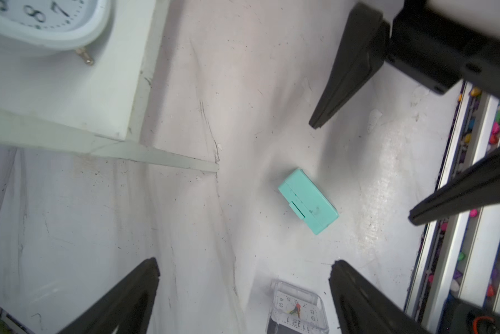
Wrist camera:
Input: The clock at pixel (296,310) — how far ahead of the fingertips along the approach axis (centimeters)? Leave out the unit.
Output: 5.6
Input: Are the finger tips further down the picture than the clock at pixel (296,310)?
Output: no
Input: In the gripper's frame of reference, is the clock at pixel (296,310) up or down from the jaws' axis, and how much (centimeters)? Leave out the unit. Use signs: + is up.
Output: -14.2
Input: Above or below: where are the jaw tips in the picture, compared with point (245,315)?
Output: above
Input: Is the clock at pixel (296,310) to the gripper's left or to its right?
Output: right
